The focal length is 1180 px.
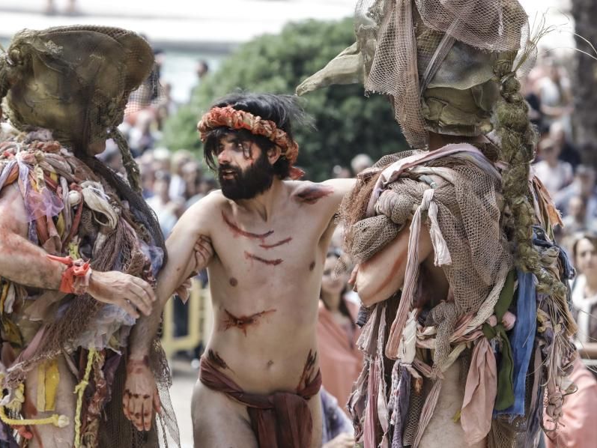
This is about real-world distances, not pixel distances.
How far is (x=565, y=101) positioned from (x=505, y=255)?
10.0 metres

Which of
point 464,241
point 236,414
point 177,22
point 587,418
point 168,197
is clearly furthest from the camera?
point 177,22

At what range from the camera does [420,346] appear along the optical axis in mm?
4122

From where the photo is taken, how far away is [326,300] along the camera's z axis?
682 centimetres

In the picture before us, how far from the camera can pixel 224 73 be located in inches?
501

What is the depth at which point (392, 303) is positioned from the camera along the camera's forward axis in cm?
429

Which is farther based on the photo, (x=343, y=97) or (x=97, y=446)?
(x=343, y=97)

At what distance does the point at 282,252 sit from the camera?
15.8 feet

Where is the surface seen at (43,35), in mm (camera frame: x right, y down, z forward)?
(-1004, -742, 4639)

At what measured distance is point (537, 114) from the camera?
41.1 feet

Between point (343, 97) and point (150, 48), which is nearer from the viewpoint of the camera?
point (150, 48)

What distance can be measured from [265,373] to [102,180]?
103 cm

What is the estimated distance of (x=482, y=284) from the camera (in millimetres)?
4094

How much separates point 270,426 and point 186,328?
5914mm

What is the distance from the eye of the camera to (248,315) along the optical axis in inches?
189

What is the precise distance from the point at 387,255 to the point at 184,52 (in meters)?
15.4

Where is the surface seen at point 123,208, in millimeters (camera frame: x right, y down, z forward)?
(-713, -63, 4796)

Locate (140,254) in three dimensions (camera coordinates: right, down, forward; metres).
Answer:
(-0.62, 0.12, 4.61)

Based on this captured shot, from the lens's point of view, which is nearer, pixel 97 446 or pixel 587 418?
pixel 97 446

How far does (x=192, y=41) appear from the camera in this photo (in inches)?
763

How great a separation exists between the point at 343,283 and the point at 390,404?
2.64m

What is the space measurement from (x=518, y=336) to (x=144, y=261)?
1.47m

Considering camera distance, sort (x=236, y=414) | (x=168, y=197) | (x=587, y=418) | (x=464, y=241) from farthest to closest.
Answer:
1. (x=168, y=197)
2. (x=587, y=418)
3. (x=236, y=414)
4. (x=464, y=241)
